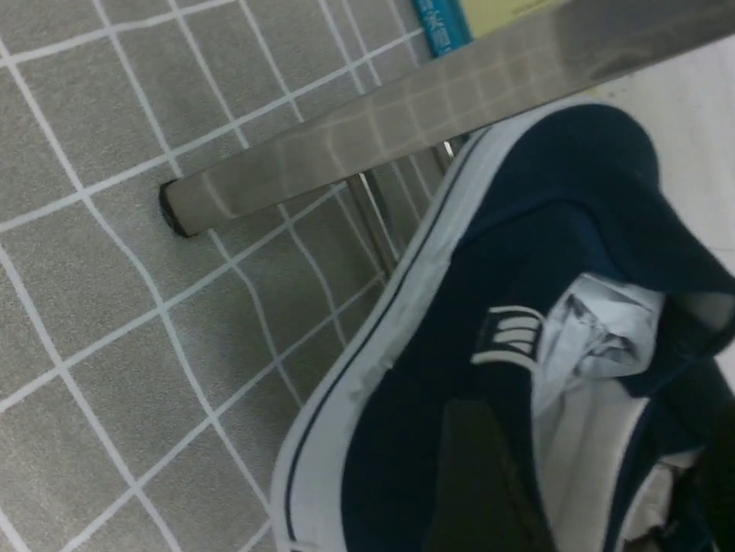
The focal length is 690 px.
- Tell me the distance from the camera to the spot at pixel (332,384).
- 199 mm
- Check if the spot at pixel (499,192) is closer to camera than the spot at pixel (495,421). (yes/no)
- no
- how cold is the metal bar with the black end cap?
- I can't tell its temperature from a photo.
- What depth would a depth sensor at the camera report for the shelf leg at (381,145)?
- 189 mm
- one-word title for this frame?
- Shoe
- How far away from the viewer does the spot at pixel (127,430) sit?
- 231 mm
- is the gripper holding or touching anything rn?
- The dark, blurry shapes at the bottom look like its fingers over a navy shoe, but I can't tell if they're gripping it.
